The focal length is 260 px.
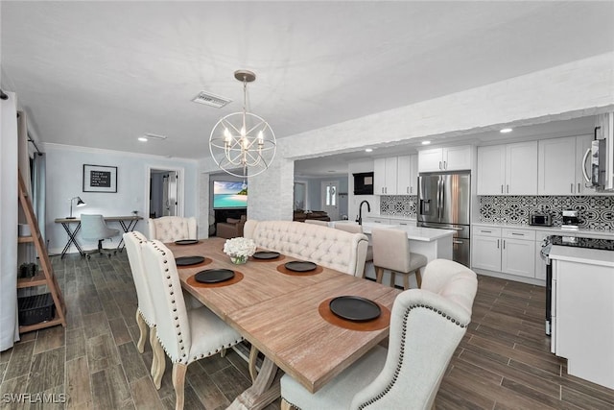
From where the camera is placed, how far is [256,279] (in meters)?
1.83

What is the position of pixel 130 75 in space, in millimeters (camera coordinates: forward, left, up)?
(2137, 1472, 1083)

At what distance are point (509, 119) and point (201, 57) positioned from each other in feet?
8.15

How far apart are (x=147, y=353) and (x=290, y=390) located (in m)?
1.62

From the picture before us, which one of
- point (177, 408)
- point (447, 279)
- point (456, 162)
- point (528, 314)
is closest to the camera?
point (447, 279)

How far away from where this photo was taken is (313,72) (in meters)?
2.05

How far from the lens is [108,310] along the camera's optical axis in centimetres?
285

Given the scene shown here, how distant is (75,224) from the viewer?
218 inches

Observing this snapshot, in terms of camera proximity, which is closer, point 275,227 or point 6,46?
point 6,46

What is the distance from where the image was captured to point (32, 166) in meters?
4.54

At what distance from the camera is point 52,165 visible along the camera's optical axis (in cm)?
524

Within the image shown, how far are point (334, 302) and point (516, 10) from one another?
6.05 ft

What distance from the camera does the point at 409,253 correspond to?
294 cm

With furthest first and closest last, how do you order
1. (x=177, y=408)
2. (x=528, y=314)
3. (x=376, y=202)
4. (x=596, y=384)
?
(x=376, y=202)
(x=528, y=314)
(x=596, y=384)
(x=177, y=408)

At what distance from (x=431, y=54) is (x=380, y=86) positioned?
560 mm

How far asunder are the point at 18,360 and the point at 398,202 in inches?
237

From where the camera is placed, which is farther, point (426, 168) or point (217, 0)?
point (426, 168)

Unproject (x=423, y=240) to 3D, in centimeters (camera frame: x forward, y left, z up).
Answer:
(305, -139, -42)

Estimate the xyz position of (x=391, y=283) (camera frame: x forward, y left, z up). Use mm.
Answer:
(3357, -1115, -1034)

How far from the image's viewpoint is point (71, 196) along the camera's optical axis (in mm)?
5465

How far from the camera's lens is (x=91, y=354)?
207 centimetres

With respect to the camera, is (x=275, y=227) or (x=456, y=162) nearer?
(x=275, y=227)

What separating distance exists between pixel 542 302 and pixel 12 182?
5.66m
